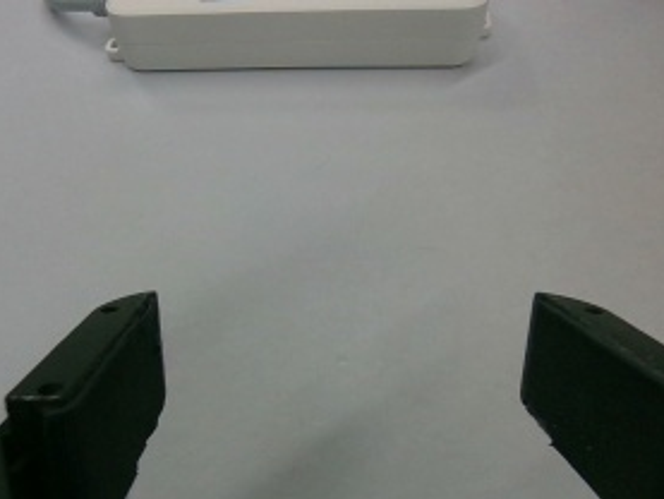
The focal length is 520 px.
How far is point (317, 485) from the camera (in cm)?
14.1
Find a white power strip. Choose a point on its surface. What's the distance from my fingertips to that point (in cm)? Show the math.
Where the fingertips would meet: at (346, 322), depth ≈ 11.4 cm
White power strip: at (176, 34), depth ≈ 22.9 cm
Forward = object depth − fingertip depth = 22.9 − 11.4 = 11.5 cm
Right of the fingertips ≈ -6.5 cm
Down from the fingertips ≈ -12.0 cm
Distance = √(forward² + right² + down²) = √(11.5² + (-6.5)² + (-12.0)²) = 17.8 cm
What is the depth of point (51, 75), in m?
0.252
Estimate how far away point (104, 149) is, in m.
0.221
